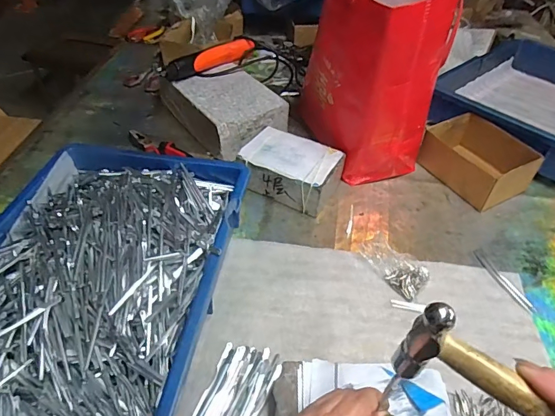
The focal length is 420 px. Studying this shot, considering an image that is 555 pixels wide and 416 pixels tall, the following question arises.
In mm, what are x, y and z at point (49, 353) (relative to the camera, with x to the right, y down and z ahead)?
(-223, 143, 408)

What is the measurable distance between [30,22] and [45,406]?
7.433 ft

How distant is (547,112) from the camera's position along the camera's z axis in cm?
84.3

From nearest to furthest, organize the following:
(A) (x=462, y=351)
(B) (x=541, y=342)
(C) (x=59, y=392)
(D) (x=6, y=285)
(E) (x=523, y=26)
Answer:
(A) (x=462, y=351)
(C) (x=59, y=392)
(D) (x=6, y=285)
(B) (x=541, y=342)
(E) (x=523, y=26)

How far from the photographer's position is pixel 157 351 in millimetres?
432

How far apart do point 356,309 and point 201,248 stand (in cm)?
20.6

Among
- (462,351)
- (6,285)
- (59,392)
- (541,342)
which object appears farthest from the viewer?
(541,342)

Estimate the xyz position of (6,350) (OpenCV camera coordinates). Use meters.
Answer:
(-0.260, 0.136, 0.400)

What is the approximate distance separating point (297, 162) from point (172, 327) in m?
0.302

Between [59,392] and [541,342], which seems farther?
[541,342]

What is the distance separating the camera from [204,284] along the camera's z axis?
0.455 m

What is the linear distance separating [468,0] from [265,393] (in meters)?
1.247

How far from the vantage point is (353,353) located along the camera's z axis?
0.479 m

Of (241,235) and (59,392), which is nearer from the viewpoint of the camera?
(59,392)

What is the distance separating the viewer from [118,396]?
408mm

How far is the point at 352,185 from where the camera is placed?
0.683 m

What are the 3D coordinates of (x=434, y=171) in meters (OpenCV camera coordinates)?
(0.263, -0.060, 0.698)

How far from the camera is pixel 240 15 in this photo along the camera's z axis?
3.362 ft

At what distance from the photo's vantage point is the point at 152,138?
28.68 inches

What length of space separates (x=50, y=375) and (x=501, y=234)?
0.605 m

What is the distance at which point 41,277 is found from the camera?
1.487 feet

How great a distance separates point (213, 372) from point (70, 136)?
51.5 centimetres

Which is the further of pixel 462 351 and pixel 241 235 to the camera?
pixel 241 235
